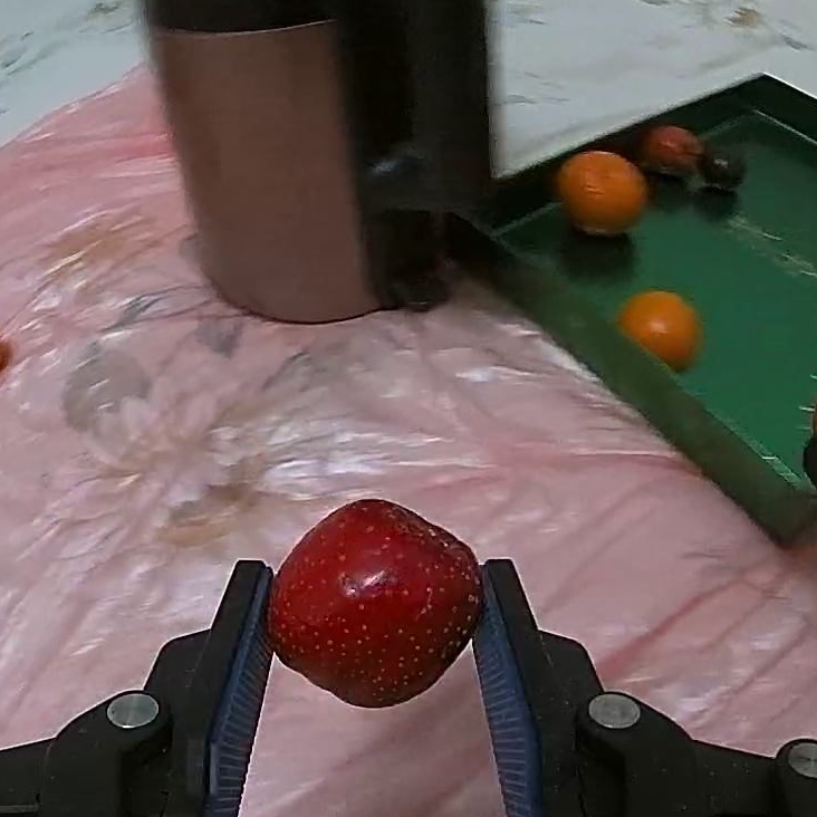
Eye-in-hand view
From the lens, the green tray seen at column 757, row 257 is about 0.315m away.
Measured from the camera, the red fruit seen at column 378, row 595 is 0.099m away.
The estimated width of the red fruit seen at column 378, row 595 is 0.031m.
The estimated distance from the green tray seen at column 757, row 257 to the red fruit seen at column 378, row 595 is 0.315m.
